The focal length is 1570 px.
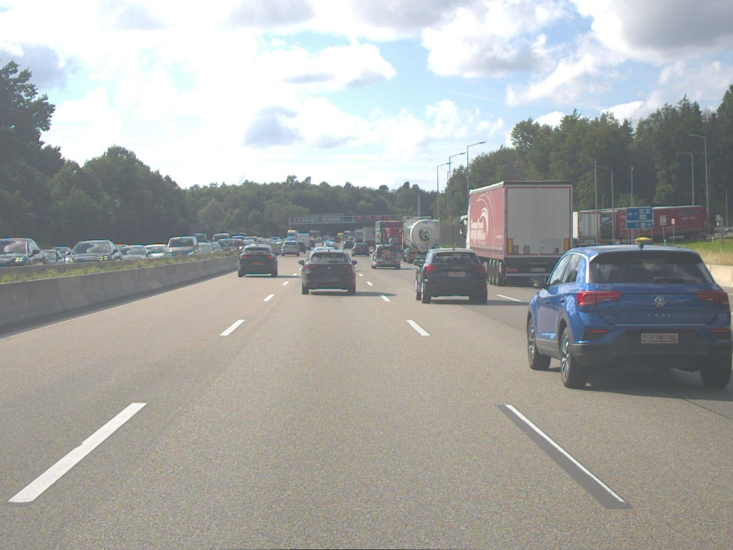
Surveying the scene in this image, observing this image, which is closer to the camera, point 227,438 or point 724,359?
point 227,438

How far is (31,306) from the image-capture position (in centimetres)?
3119

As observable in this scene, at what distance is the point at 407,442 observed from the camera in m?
12.4

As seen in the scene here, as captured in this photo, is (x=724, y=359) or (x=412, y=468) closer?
(x=412, y=468)

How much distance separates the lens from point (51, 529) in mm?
8508

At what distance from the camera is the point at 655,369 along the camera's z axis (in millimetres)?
15153

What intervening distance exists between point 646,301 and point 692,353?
66 cm

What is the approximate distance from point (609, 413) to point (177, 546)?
725 centimetres

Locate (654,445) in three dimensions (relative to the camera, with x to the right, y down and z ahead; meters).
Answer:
(2.21, 1.30, 12.09)

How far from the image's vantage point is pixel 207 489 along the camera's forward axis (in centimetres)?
993

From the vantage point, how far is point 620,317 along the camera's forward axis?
15067 mm

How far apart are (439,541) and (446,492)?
172cm

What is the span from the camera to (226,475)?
10.5m

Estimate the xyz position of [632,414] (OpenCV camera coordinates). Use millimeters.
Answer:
(2463, 1282, 14600)

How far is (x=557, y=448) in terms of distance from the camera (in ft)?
39.5

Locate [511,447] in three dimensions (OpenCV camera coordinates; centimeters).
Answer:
(111, 132, 1209)

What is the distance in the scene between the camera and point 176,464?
11.1m

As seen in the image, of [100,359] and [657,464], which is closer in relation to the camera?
[657,464]

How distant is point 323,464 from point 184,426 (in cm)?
250

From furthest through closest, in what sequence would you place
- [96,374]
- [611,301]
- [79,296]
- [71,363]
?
1. [79,296]
2. [71,363]
3. [96,374]
4. [611,301]

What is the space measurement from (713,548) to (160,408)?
7.79 m

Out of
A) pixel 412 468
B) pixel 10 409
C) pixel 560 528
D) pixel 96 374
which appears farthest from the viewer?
pixel 96 374

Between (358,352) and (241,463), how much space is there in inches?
463
